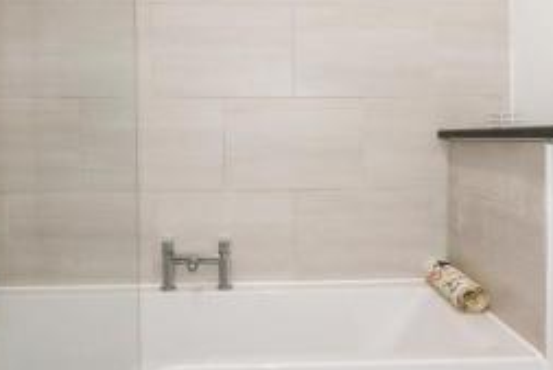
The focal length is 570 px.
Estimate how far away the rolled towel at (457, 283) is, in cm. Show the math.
Opposite edges: (429, 266), (486, 310)
Actual size ≈ 21.9 cm
Size in pixels = √((486 - 429)² + (310 - 266)²) = 72 px
Depth = focal length · actual size / size in pixels = 570 · 21.9 / 72 = 173.4 cm
